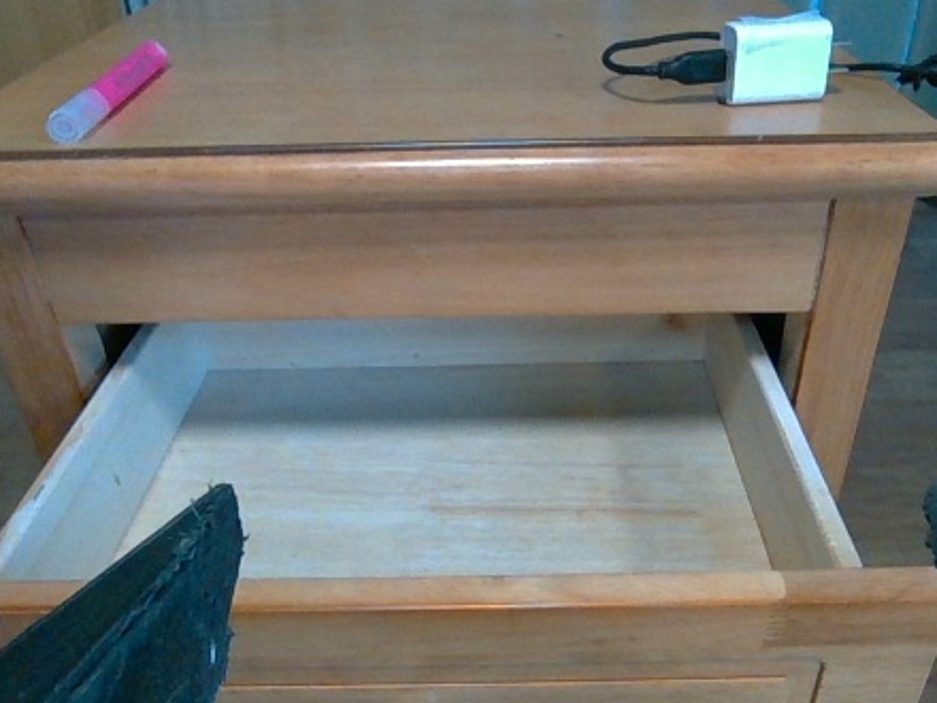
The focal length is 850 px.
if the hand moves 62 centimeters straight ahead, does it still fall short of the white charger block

No.

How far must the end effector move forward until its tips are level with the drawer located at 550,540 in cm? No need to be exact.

25

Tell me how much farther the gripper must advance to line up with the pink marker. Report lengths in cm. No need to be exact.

35

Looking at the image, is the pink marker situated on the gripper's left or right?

left

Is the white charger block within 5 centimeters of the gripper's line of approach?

No.

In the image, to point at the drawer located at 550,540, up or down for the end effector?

down

